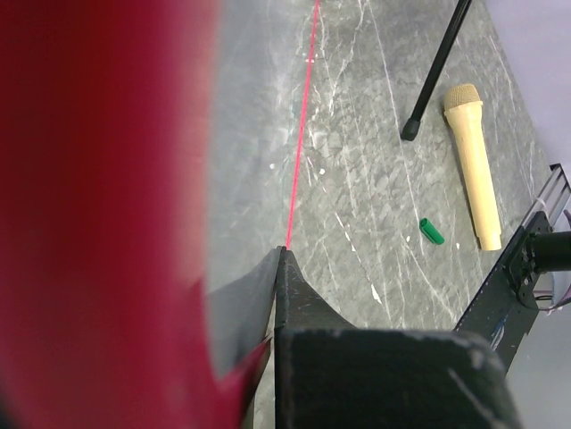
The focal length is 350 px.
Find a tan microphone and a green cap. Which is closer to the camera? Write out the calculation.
Tan microphone: at (462, 103), depth ≈ 47.0 cm
Green cap: at (426, 228), depth ≈ 42.6 cm
Compare the depths: 42.6 < 47.0
Answer: green cap
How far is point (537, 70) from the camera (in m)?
0.69
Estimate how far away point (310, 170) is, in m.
0.34
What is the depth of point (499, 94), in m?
0.63
